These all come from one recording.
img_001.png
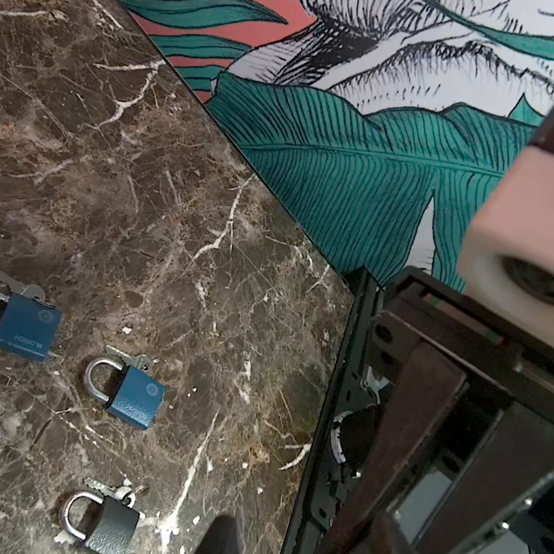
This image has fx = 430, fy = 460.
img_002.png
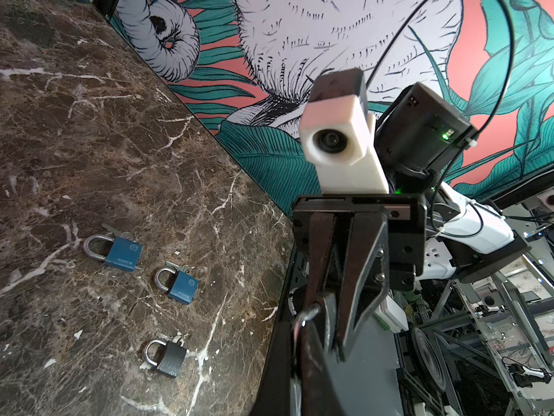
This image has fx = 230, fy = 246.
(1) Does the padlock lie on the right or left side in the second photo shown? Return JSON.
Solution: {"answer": "left"}
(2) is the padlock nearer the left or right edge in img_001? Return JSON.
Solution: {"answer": "left"}
